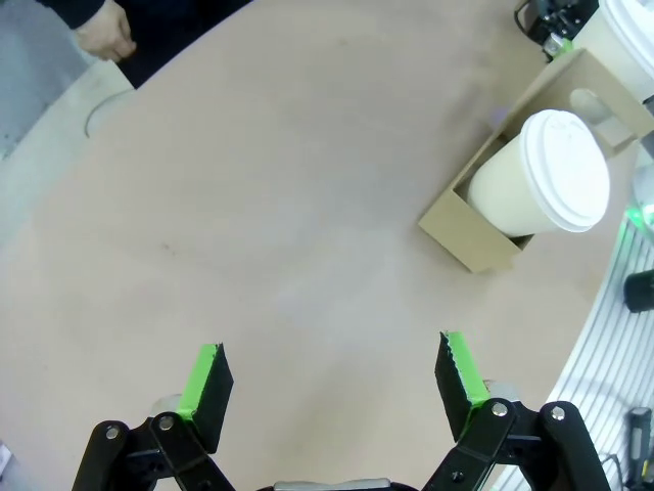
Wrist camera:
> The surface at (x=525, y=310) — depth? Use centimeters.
Looks like 37.3 cm.
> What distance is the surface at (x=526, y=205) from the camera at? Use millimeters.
It's about 234 mm away.
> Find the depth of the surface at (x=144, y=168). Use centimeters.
37.3 cm, roughly.
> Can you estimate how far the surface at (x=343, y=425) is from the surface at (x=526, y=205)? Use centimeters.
That's roughly 25.3 cm.
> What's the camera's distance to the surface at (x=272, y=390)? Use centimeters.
It's 33.1 cm away.
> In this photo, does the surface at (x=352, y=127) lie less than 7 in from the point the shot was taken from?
no
